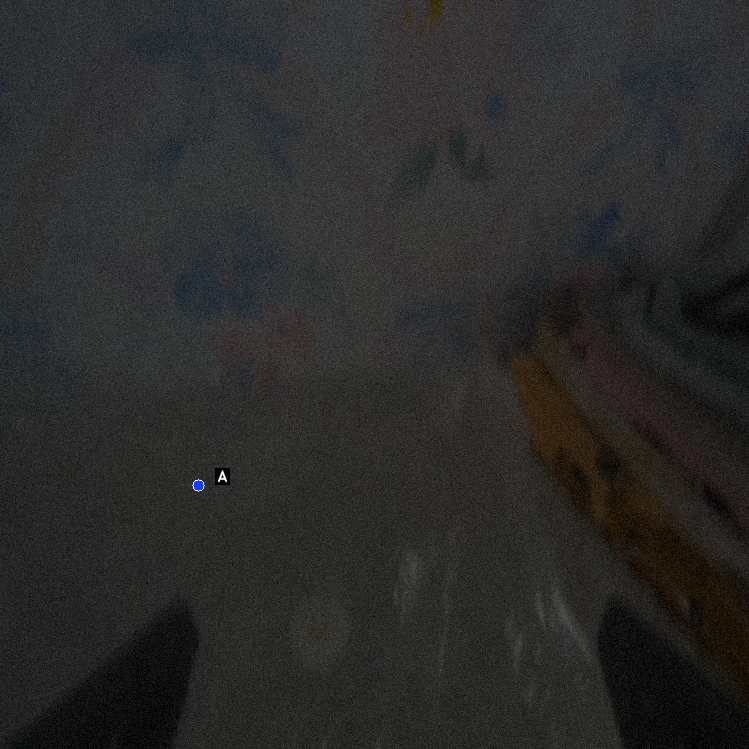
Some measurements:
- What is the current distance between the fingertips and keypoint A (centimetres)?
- about 42.8 cm
